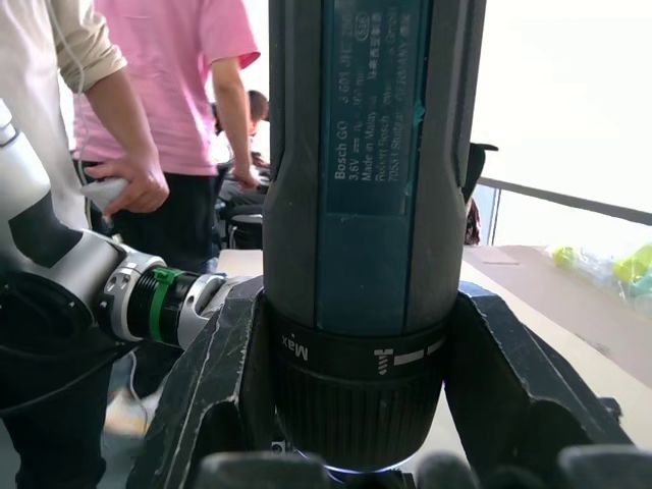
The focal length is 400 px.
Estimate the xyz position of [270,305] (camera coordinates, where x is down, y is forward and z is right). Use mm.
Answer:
(12, 76, -11)

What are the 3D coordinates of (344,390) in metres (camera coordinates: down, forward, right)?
(0.027, 0.073, 0.003)

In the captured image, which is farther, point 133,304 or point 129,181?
point 129,181

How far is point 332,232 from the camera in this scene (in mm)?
65

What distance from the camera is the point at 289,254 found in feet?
0.228

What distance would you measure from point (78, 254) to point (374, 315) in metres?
0.274

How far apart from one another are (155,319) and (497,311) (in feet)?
0.869

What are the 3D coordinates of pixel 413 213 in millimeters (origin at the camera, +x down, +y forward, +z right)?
(-5, 64, 13)

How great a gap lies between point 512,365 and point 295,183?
0.044 m

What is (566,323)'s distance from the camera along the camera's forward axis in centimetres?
47.4

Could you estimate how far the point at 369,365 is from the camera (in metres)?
0.071

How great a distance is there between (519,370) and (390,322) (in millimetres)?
21

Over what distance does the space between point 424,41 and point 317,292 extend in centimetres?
4.3

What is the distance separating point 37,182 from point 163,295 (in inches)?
4.18

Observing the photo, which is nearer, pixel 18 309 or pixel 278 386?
pixel 278 386

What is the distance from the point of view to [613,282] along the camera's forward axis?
56.6cm

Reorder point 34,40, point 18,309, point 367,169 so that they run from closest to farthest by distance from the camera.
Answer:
1. point 367,169
2. point 18,309
3. point 34,40

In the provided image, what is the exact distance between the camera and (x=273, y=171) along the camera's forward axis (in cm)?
7.0

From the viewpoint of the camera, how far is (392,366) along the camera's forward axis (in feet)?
0.236

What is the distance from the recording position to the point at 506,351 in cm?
6.3

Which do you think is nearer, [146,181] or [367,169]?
[367,169]

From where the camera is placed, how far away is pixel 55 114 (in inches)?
23.76

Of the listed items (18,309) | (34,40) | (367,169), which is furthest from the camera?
(34,40)
